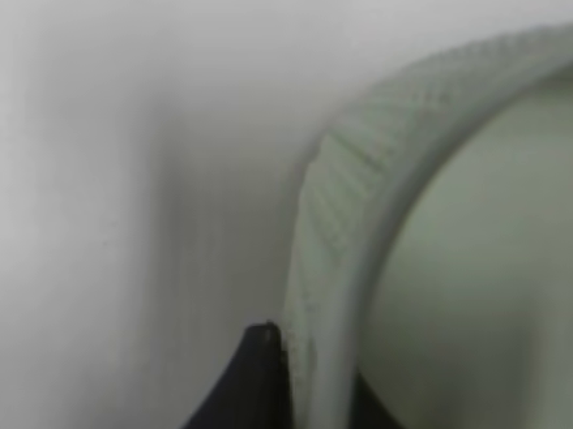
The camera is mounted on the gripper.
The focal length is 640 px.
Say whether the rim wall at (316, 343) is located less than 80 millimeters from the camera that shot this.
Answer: No
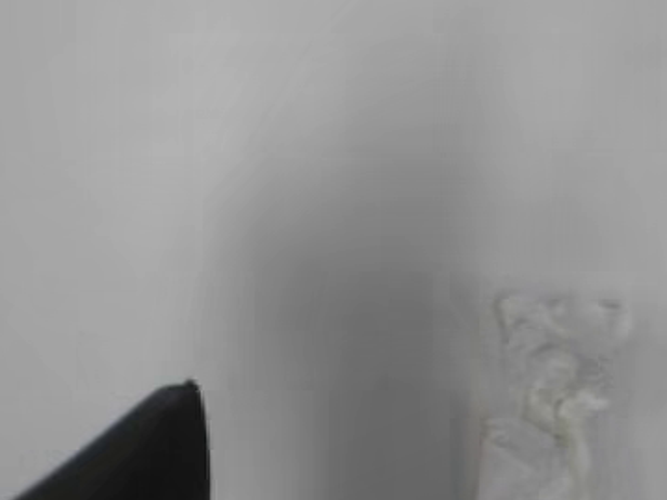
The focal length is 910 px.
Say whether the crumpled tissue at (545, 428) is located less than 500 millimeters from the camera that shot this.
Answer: Yes
